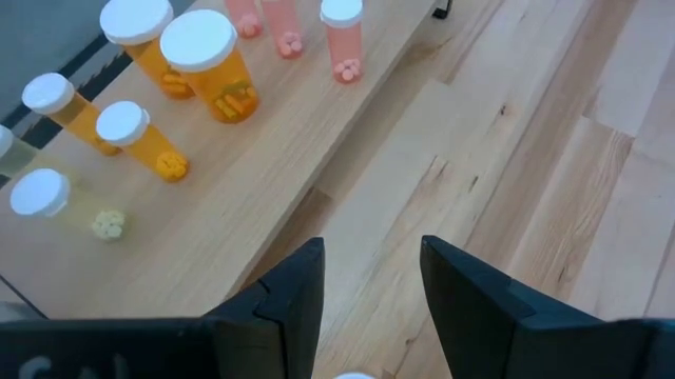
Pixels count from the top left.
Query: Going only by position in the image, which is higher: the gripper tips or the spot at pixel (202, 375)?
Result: In the image, the gripper tips appear higher than the spot at pixel (202, 375).
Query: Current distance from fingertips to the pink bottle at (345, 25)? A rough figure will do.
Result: Distance is 6 in.
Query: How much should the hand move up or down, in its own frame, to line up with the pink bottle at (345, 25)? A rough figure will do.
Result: Go 3 in up.
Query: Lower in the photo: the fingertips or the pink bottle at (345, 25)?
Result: In the photo, the fingertips appear lower than the pink bottle at (345, 25).
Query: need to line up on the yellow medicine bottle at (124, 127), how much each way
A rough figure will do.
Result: Shift it 5 in left and 1 in up.
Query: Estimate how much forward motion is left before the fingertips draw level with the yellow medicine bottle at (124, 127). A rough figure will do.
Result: 4 in more.
